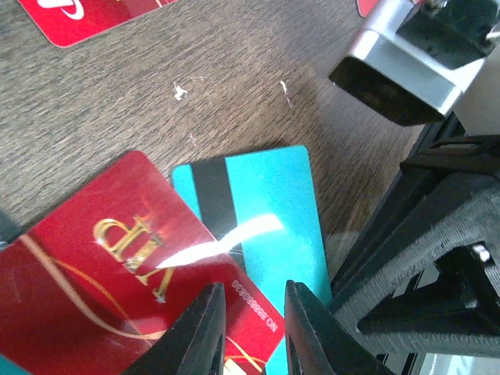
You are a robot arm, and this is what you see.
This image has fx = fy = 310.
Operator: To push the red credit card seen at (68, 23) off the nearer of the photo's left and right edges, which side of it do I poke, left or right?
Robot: Right.
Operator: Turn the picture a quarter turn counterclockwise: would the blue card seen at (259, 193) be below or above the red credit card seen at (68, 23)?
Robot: Above.
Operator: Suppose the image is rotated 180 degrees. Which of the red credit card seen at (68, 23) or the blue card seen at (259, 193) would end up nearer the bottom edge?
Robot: The red credit card.
